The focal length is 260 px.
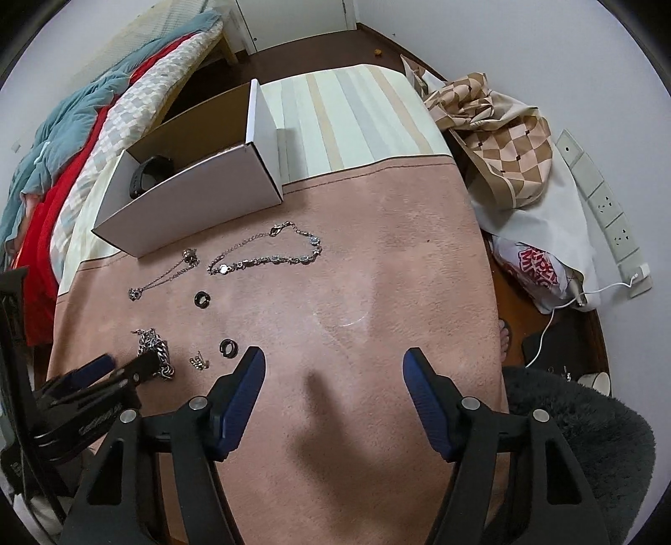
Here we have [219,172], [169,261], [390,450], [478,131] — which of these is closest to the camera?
[390,450]

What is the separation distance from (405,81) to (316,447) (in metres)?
0.387

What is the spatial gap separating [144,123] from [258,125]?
61.4 cm

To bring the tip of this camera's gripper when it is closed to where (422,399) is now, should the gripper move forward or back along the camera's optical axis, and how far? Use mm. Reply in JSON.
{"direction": "back", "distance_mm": 41}

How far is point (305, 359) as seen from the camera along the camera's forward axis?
0.543ft

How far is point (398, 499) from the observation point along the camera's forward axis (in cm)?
12.3

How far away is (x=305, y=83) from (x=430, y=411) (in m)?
0.389

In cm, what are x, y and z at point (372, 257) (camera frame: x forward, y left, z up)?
(18.2, -2.8, 1.9)

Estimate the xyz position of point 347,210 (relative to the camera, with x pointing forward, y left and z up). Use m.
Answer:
(0.198, -0.011, 0.058)

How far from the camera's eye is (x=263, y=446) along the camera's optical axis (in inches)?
5.85

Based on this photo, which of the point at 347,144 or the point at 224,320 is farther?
the point at 347,144

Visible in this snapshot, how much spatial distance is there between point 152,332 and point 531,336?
29.36 inches

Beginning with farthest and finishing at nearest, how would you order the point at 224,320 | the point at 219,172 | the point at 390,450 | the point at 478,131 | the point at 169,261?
1. the point at 478,131
2. the point at 169,261
3. the point at 224,320
4. the point at 219,172
5. the point at 390,450

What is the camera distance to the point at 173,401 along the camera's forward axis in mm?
167

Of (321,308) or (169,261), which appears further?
(169,261)

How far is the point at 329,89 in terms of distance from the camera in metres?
0.262

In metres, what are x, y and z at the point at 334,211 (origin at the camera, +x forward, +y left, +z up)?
(0.200, -0.001, 0.058)

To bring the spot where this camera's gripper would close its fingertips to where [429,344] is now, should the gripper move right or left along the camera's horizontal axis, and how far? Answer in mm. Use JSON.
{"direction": "right", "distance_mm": 61}

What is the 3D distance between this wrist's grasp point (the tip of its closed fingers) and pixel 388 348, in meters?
0.046

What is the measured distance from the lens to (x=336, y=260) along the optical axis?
7.30 inches

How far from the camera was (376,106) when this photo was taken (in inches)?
9.36

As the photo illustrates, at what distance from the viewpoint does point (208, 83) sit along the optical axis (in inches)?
51.89

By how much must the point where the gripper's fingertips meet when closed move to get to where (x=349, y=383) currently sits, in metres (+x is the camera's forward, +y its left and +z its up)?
(0.027, -0.009, -0.026)

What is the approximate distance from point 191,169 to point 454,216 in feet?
0.659

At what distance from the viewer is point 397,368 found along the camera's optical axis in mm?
155

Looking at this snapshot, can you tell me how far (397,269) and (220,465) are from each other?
0.198 meters

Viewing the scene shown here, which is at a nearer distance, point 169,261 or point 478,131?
point 169,261
